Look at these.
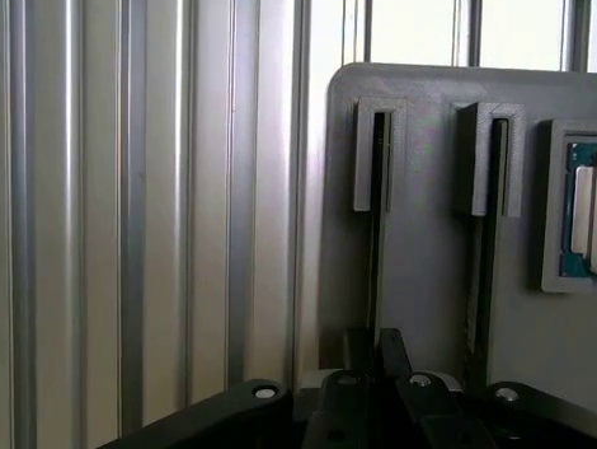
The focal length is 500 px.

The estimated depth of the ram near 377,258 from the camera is 16 cm.
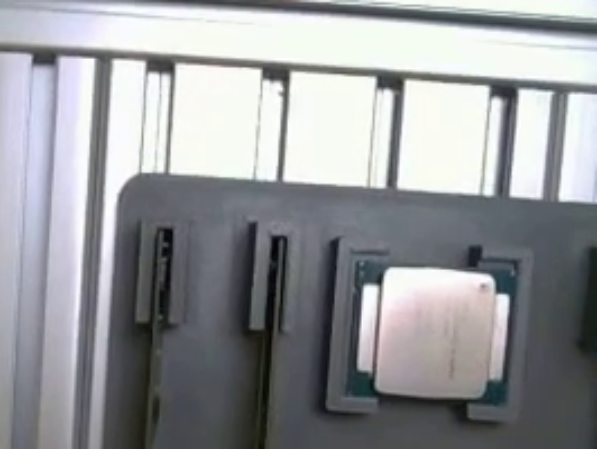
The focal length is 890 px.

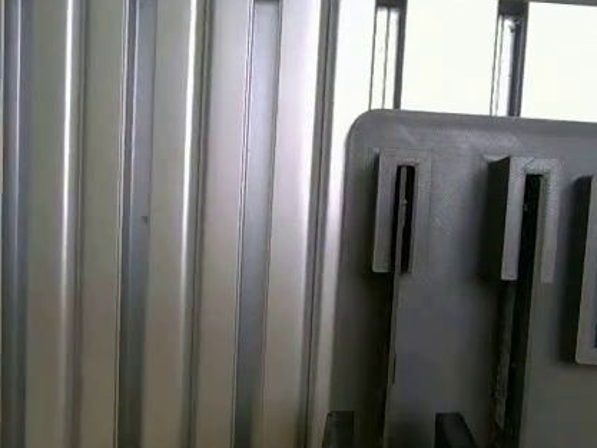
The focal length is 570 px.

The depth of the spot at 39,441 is 19 cm.
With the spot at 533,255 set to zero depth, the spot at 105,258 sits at 4 cm.
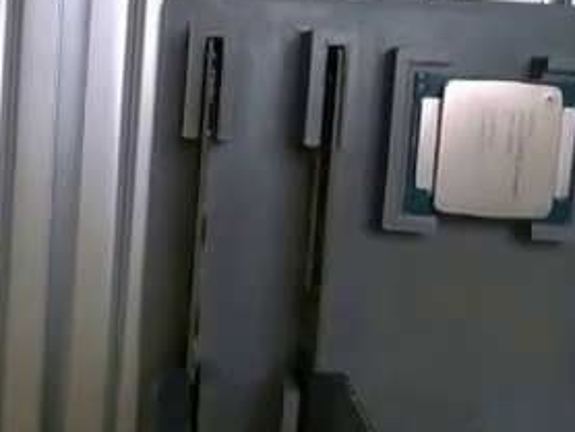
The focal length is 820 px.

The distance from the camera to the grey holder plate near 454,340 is 28 cm.
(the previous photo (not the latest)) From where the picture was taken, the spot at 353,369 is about 18 cm away.
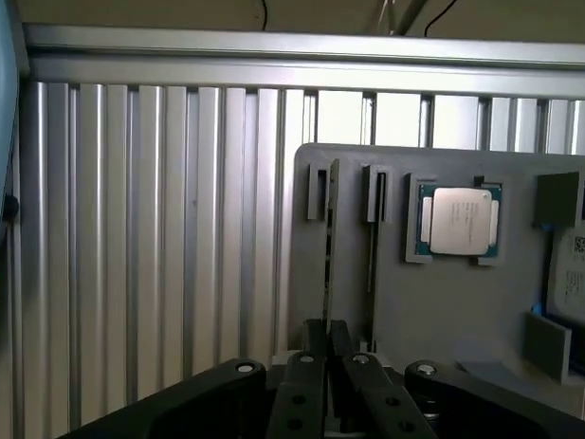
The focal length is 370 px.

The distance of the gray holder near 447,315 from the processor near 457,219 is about 7 cm.
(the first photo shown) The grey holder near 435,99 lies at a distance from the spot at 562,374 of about 11 cm.
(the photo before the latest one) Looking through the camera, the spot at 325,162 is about 25 cm away.
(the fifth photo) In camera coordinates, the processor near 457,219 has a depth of 23 cm.
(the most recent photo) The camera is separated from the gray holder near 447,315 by 25 cm.
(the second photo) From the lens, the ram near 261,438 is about 29 cm away.
